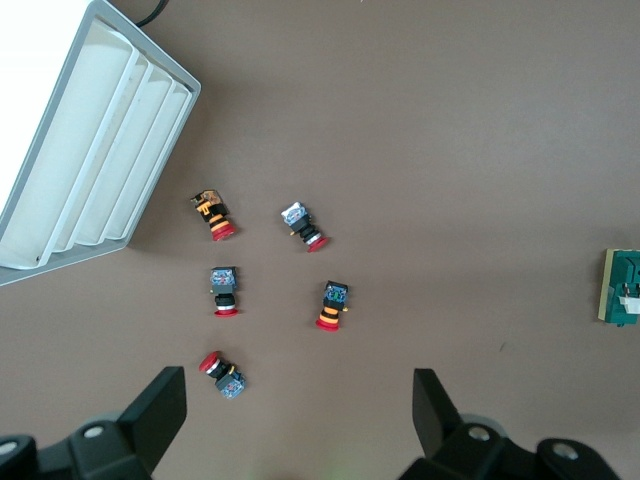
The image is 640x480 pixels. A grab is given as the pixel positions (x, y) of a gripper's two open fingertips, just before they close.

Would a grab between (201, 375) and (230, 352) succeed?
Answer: Yes

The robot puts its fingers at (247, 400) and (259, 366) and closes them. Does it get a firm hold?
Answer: No

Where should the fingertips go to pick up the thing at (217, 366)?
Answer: [[212, 382], [237, 362]]

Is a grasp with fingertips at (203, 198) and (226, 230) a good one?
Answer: No

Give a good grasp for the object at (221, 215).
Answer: [[201, 189], [229, 239]]

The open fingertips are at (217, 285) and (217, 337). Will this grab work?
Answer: No

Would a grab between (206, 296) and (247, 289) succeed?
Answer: Yes

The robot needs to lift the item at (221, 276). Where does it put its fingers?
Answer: [[209, 290], [242, 290]]

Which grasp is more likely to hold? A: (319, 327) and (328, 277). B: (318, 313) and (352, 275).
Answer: A

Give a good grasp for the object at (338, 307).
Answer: [[316, 299], [349, 308]]

